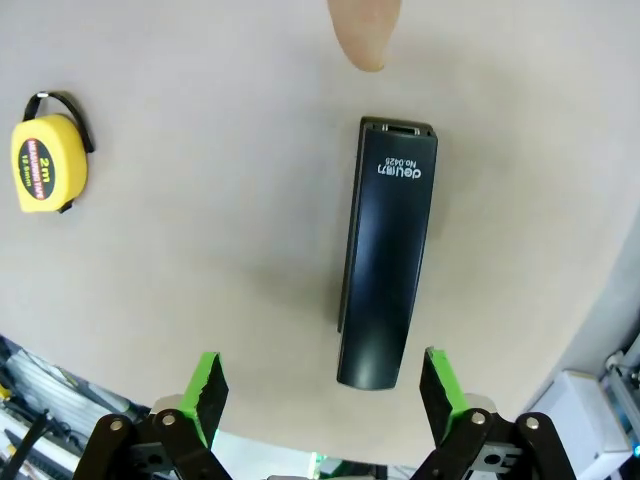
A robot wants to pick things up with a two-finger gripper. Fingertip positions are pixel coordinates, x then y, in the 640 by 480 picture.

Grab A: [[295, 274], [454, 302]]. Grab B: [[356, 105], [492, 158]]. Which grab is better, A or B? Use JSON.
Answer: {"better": "A", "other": "off_balance"}

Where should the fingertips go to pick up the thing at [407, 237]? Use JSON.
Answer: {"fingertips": [[327, 240], [437, 252]]}

